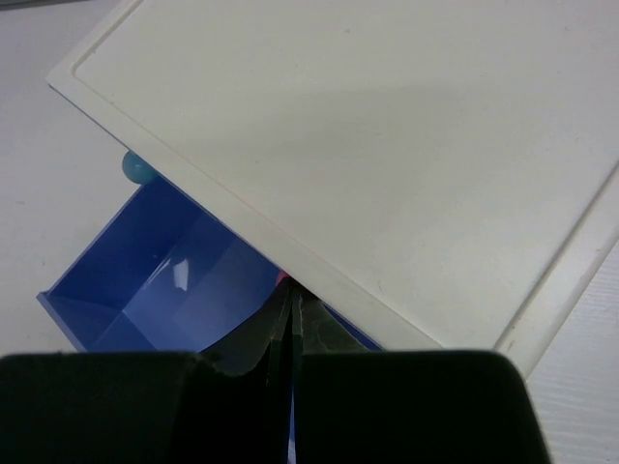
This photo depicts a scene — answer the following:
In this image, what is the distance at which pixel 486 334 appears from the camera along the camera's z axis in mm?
107

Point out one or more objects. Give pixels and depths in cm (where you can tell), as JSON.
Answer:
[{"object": "teal knob", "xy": [138, 169]}, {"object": "open drawer", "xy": [163, 271], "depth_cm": 31.4}]

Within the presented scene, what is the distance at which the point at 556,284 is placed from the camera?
0.11 metres

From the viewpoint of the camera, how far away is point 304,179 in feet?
0.43

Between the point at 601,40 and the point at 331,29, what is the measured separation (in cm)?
9.2

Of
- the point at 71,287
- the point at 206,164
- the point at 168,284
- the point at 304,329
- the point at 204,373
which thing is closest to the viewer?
the point at 204,373

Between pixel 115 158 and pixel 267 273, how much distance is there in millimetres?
204

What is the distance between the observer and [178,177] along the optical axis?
5.44 inches

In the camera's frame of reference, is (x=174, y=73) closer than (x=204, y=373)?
No

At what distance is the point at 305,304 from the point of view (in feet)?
0.36

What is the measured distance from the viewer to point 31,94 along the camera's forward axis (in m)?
0.43

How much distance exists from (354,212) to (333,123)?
0.03 meters

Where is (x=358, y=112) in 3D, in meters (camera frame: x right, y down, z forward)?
(0.016, -0.043, 0.134)

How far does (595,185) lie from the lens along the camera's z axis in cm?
11.3

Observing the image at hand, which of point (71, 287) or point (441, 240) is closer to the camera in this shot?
point (441, 240)

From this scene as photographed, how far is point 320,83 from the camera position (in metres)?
0.14

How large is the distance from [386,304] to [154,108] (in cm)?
11.6

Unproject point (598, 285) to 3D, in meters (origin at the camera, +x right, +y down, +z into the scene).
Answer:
(0.186, 0.033, 0.244)
